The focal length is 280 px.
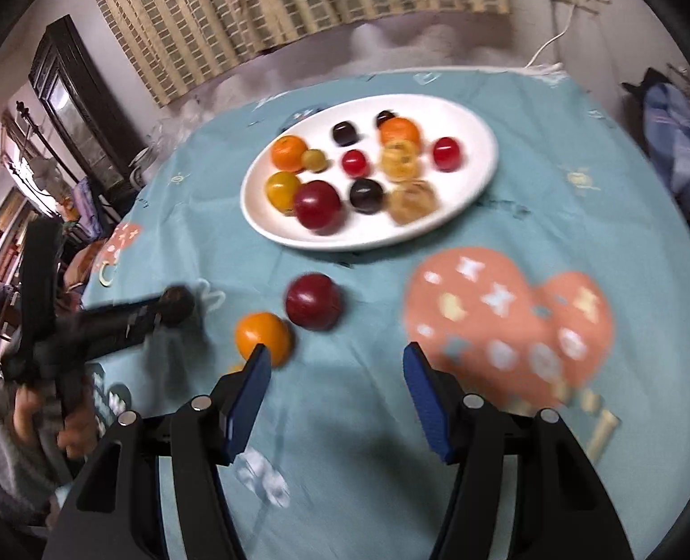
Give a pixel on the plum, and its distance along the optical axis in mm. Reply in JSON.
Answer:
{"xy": [314, 301], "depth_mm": 170}

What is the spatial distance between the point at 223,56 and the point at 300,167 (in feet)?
2.779

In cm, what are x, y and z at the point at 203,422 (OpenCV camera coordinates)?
(-4.0, 4.1, 6.4)

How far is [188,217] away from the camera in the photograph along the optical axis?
33.3 centimetres

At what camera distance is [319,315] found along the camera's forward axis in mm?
172

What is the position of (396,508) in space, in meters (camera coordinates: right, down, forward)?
(0.030, 0.128, 0.113)

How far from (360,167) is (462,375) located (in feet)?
0.648

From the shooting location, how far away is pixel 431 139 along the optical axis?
257 mm

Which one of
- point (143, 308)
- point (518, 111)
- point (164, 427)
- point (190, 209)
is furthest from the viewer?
point (190, 209)

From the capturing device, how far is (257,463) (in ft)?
0.494

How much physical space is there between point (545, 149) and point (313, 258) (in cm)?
26.0

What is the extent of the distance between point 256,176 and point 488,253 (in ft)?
0.811

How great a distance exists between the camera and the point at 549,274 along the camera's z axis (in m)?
0.149

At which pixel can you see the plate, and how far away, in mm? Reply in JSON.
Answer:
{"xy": [477, 133], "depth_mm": 213}

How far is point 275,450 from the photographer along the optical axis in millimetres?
152

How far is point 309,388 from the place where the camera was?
0.169m

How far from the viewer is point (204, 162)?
0.421 meters

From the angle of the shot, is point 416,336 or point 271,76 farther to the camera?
point 271,76

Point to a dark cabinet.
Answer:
(78, 115)

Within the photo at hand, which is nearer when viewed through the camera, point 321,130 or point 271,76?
point 321,130
